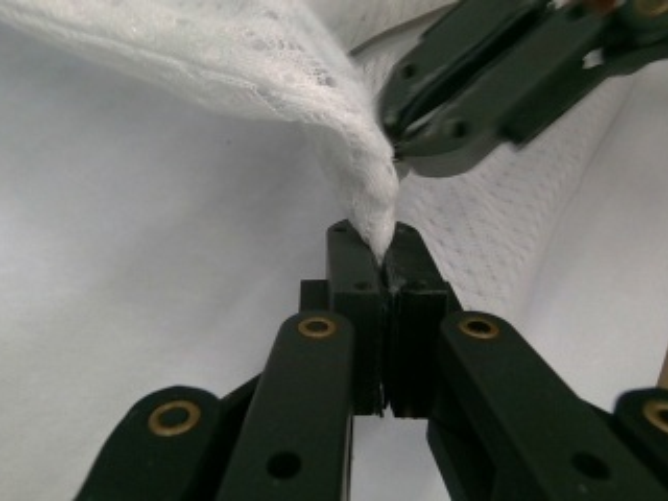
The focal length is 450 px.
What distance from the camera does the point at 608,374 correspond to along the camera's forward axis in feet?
0.571

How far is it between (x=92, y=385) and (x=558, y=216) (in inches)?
6.81

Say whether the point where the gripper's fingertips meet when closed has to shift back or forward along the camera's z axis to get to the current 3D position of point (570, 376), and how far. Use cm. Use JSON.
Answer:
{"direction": "forward", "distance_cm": 5.5}

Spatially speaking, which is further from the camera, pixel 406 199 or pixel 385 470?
pixel 406 199

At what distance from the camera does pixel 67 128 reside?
0.119 meters

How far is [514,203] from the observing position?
0.174 m

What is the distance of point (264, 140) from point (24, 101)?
2.53 inches

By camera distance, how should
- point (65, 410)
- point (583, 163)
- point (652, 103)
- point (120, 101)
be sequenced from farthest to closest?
point (652, 103) > point (583, 163) > point (120, 101) > point (65, 410)

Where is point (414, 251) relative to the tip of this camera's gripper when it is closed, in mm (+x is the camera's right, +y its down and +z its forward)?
(9, -2, -20)

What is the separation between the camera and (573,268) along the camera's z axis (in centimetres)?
18.0

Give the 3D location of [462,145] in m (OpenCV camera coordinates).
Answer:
(0.024, -0.020, 0.085)

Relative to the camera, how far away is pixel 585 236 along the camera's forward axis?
187 millimetres

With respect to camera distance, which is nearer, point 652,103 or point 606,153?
point 606,153

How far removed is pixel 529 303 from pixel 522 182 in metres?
0.047

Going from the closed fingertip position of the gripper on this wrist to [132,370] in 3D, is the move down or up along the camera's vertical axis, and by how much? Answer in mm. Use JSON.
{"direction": "down", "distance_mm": 28}

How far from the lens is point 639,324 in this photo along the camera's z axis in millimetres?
187

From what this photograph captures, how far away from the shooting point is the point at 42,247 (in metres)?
0.111

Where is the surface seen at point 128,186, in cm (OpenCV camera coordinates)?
(-5.6, -1.7, 12.2)

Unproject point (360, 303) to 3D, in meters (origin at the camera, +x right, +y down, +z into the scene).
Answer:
(0.004, 0.009, 0.079)

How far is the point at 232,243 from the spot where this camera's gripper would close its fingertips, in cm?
4.0

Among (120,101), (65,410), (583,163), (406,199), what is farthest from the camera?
(583,163)

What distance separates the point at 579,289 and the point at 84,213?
174 mm

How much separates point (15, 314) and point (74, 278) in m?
0.015

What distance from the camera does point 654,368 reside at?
18.4 centimetres

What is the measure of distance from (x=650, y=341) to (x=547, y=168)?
0.270 feet

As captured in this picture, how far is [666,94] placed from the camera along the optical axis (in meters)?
0.233

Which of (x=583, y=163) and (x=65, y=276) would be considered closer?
(x=65, y=276)
